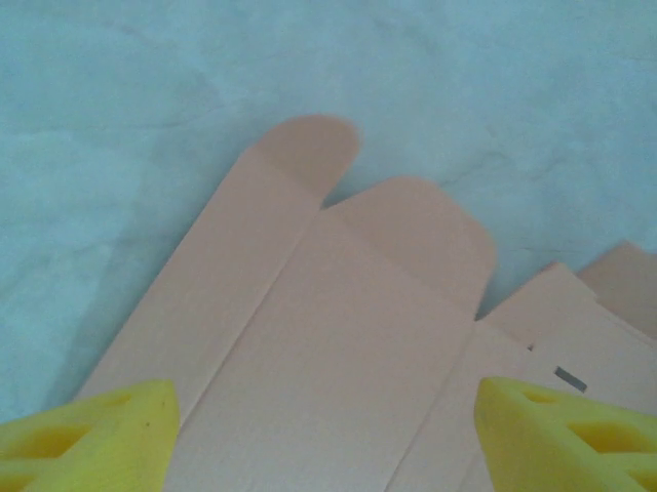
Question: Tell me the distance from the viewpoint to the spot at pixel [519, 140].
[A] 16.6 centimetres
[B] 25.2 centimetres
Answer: [B] 25.2 centimetres

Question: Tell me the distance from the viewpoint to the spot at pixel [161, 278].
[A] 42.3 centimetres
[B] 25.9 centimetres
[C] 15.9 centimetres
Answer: [C] 15.9 centimetres

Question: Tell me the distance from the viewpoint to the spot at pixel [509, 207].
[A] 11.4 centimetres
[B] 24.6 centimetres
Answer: [B] 24.6 centimetres

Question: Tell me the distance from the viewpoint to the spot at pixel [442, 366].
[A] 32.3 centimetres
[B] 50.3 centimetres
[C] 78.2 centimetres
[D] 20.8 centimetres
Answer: [D] 20.8 centimetres

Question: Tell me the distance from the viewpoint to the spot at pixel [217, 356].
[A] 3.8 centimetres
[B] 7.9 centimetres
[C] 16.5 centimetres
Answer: [C] 16.5 centimetres

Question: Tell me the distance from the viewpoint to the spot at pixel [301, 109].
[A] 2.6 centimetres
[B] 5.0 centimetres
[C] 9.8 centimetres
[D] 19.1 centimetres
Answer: [D] 19.1 centimetres

